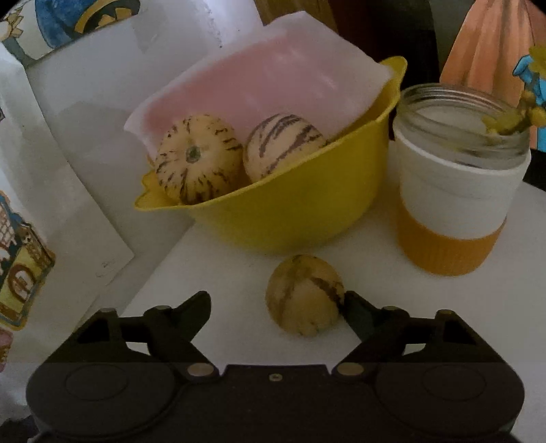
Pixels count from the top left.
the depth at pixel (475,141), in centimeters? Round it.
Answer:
8 centimeters.
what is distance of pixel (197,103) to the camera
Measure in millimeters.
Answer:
148 millimeters.
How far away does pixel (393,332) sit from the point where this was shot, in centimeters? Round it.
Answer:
7 centimeters.
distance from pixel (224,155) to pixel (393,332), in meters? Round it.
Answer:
0.11 meters.
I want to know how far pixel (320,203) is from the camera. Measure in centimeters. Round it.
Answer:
14 centimeters.
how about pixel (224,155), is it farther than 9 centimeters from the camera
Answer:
Yep.
